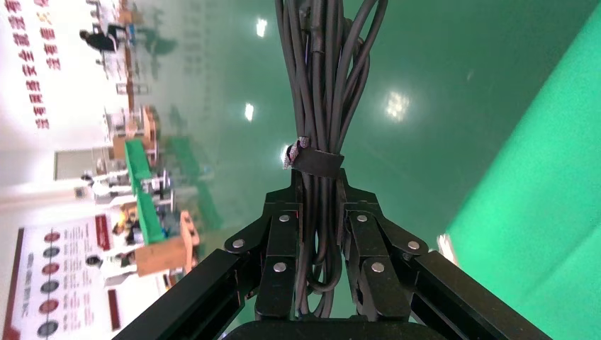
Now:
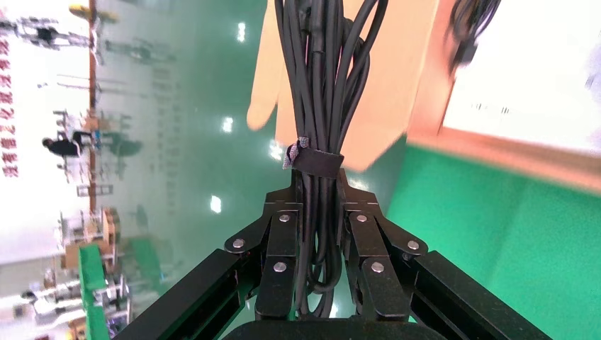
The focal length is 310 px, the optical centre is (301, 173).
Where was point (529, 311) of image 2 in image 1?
out of view
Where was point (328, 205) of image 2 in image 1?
moved
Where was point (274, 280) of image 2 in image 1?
on the gripper
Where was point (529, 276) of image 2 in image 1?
out of view
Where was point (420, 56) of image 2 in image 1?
out of view
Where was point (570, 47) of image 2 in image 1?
out of view
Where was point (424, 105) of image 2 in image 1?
out of view
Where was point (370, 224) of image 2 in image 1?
on the gripper
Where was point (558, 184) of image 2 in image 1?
out of view
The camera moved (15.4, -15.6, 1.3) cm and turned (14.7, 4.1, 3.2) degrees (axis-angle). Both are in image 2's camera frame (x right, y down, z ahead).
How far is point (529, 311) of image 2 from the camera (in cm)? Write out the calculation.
In image 1: out of view, so can't triangulate
Estimated depth ≈ 23.8 cm
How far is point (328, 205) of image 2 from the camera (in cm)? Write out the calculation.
In image 1: it moved, so can't triangulate
Estimated depth ≈ 14.7 cm
